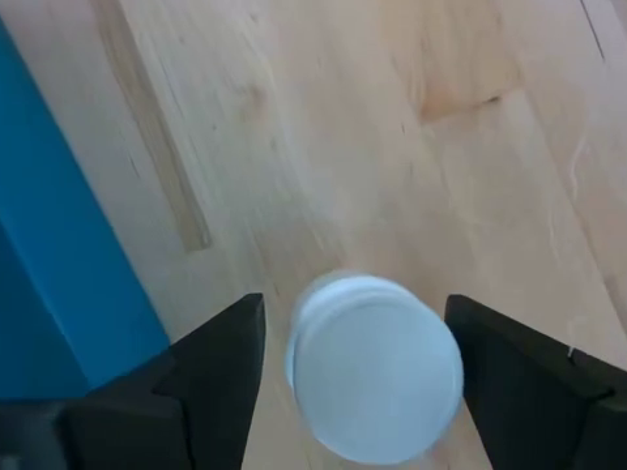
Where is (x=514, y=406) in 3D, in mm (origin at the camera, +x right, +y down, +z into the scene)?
(36, 31, 75)

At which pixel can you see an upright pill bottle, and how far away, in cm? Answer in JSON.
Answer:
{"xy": [376, 366], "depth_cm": 8.5}

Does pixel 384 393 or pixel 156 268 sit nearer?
pixel 384 393

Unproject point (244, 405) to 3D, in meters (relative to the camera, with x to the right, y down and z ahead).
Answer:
(-0.014, 0.035, 0.086)

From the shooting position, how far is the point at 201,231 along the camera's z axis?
6.12 inches

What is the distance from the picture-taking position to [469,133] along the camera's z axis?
15.9cm

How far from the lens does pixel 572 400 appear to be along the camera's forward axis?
60 mm

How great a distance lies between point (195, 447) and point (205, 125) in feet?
0.398

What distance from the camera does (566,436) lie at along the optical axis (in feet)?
0.203

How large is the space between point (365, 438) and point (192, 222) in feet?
0.330

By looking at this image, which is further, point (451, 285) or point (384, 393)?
point (451, 285)

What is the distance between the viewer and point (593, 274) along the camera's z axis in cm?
15.8

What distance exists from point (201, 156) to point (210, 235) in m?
0.030

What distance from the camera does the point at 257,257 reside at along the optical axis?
0.156 metres

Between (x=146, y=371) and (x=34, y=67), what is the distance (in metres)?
0.146

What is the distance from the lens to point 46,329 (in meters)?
0.153

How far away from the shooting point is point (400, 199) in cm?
15.7
